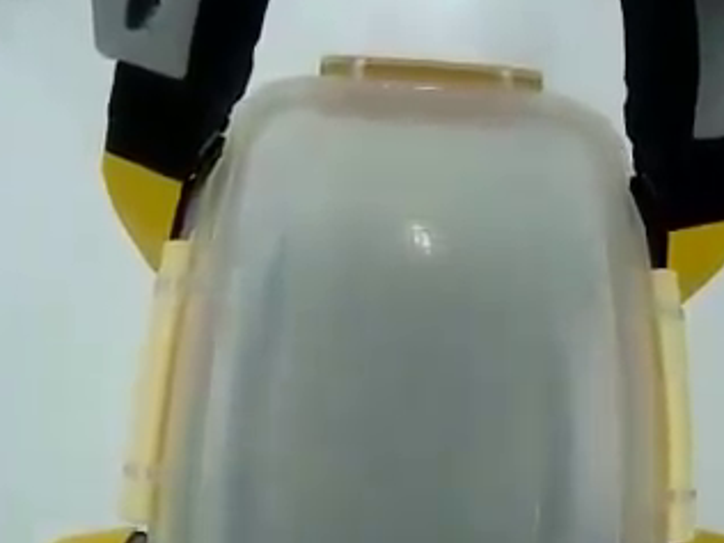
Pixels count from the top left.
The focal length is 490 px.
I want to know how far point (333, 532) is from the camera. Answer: The camera is 5.7 in from point (333, 532).
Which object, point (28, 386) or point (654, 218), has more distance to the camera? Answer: Point (28, 386) is further away.
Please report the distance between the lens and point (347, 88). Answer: I'd say 7.6 in.
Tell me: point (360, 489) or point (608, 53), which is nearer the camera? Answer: Point (360, 489) is in front.
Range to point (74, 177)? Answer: I'd estimate 8.3 in.
